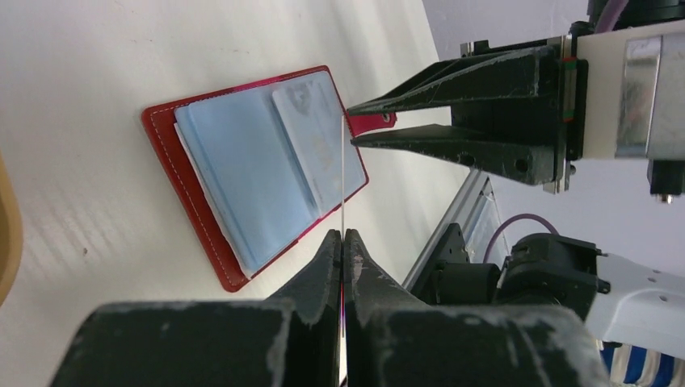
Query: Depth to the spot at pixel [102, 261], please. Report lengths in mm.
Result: roughly 146 millimetres
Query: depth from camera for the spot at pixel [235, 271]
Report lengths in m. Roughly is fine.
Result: roughly 0.19 metres
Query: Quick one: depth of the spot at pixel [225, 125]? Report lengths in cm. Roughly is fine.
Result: roughly 19 centimetres
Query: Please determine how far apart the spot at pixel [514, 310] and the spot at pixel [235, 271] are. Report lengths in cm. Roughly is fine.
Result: roughly 18 centimetres
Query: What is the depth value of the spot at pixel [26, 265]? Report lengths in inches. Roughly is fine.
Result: roughly 5 inches
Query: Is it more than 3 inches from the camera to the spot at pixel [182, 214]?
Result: yes
